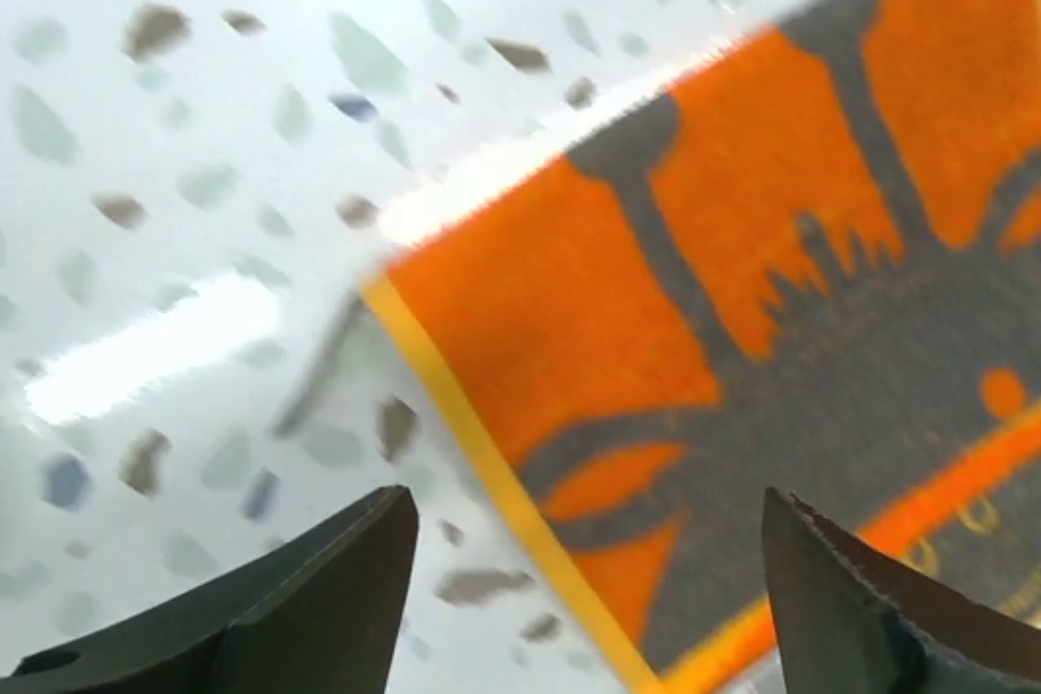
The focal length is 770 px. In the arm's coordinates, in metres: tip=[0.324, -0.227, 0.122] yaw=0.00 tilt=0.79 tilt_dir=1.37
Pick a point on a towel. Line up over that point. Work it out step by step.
Towel: at (836, 275)
Where the gripper would land: (532, 427)
Gap right in the image ≈ 0.106 m
Gap up in the image ≈ 0.051 m
Image right, in the arm's axes = (cos(yaw), sin(yaw)) = (cos(0.00), sin(0.00)) = (1.000, 0.000)
Image up, in the arm's axes = (-sin(yaw), cos(yaw)) = (0.000, 1.000)
Move = gap right × image right + gap up × image up = 0.106 × (1.000, 0.000) + 0.051 × (0.000, 1.000) = (0.106, 0.051) m
Target = tip + move = (0.324, -0.227) + (0.106, 0.051) = (0.430, -0.176) m
Distance to move = √(0.106² + 0.051²) = 0.118 m
Already lined up (within 0.02 m)? 0.118 ≥ 0.02, so no
